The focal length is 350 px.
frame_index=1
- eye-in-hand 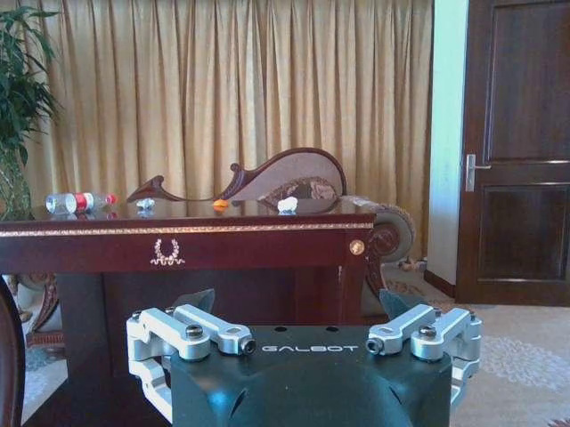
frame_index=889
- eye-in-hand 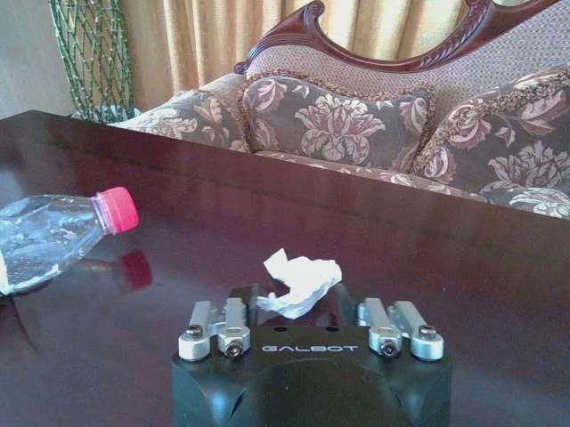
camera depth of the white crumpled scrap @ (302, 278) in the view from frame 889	0.23 meters
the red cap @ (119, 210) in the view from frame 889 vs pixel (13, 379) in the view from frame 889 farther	The red cap @ (119, 210) in the view from frame 889
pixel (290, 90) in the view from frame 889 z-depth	1.28 meters
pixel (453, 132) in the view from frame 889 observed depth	1.14 meters
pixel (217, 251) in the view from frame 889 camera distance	0.27 meters
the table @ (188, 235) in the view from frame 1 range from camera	0.98 meters
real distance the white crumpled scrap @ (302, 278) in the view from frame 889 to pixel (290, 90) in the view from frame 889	1.16 meters
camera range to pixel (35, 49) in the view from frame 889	2.16 meters
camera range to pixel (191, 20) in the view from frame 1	2.92 meters
